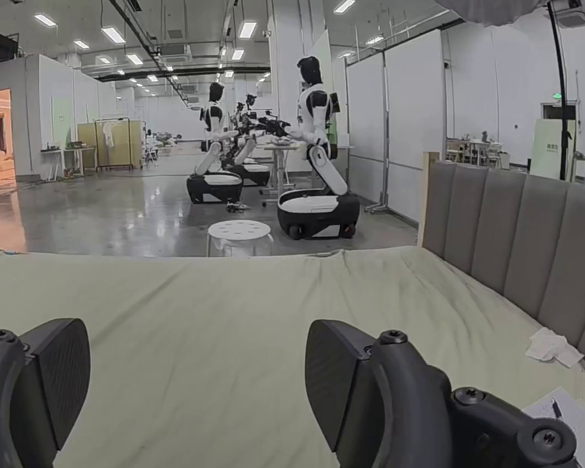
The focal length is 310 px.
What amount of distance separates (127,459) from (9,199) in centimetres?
565.1

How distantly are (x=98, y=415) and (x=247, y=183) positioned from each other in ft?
15.42

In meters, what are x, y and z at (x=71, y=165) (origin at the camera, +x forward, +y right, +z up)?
(6.149, -5.314, 1.584)

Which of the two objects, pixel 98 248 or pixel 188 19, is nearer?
pixel 98 248

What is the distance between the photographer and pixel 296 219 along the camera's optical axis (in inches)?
104.61

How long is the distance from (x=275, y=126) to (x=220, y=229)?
1214mm

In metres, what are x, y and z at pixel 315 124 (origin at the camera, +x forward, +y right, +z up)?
(2.462, 0.218, 0.872)

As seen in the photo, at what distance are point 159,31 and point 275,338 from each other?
9.43 metres

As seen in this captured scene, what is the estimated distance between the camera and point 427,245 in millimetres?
1251

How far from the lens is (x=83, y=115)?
630.5 centimetres

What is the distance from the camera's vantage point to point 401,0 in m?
7.33

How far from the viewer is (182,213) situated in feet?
11.65

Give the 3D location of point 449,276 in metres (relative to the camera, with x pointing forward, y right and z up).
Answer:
(1.009, 0.539, -0.153)

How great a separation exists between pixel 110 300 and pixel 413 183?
2.92 meters

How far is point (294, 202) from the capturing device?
269.6cm

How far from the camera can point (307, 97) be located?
2444mm

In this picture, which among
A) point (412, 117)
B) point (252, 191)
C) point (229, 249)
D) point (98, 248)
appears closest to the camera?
point (229, 249)

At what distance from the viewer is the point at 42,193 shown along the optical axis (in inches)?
171.70

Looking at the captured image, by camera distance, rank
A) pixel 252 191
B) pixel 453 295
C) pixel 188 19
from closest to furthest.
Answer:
1. pixel 453 295
2. pixel 252 191
3. pixel 188 19

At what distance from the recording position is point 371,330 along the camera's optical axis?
2.465 ft

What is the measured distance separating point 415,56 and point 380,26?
830.1cm

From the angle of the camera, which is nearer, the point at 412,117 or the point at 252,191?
the point at 412,117

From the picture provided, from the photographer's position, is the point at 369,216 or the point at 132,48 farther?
the point at 132,48
